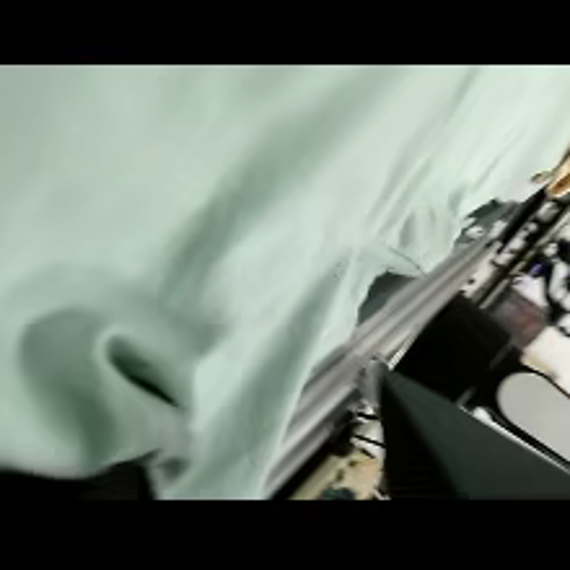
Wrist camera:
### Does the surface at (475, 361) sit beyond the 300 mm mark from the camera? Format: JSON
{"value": true}

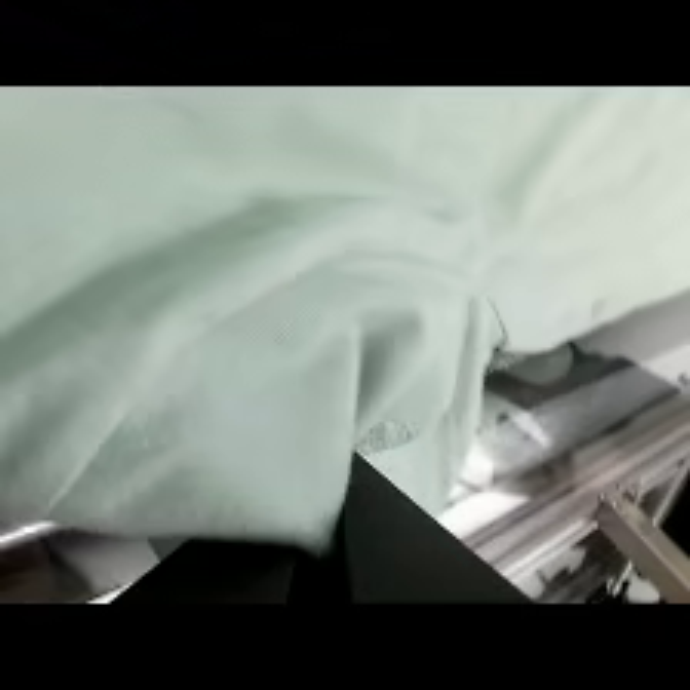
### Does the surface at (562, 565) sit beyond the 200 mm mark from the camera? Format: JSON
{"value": true}

